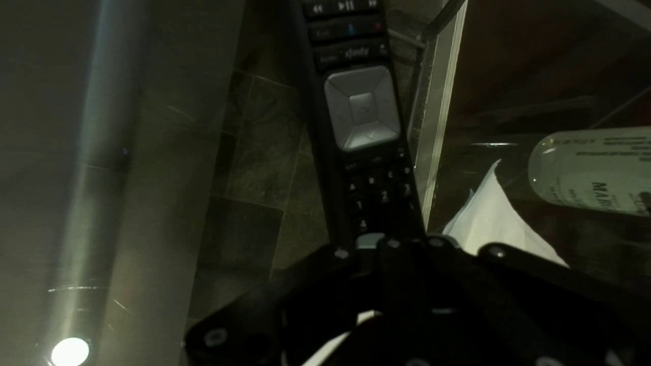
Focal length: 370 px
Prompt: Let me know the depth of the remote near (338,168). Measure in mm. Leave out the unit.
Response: 171

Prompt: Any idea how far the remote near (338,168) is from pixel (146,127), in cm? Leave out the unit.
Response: 8.4

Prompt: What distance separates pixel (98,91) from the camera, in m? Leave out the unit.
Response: 0.150

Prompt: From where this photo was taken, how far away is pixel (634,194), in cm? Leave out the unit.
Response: 19.2

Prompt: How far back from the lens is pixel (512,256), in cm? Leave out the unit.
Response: 11.7

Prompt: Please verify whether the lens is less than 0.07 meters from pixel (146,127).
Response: no

